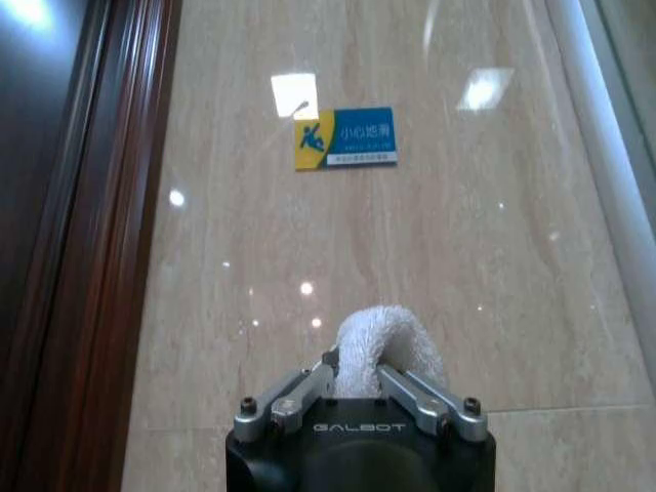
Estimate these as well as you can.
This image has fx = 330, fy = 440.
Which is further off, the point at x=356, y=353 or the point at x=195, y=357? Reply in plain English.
In this photo, of the point at x=356, y=353 and the point at x=195, y=357, the more distant one is the point at x=195, y=357.
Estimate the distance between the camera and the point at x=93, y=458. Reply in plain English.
Seen from the camera, the point at x=93, y=458 lies at a depth of 30.1cm.
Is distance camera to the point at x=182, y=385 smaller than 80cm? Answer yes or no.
yes
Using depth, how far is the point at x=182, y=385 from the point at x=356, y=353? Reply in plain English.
Taking depth into account, the point at x=182, y=385 and the point at x=356, y=353 are 23.8cm apart.
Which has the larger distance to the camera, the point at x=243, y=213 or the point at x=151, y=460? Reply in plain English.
As for the point at x=243, y=213 and the point at x=151, y=460, the farther away is the point at x=243, y=213.
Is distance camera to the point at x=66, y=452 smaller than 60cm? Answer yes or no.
yes
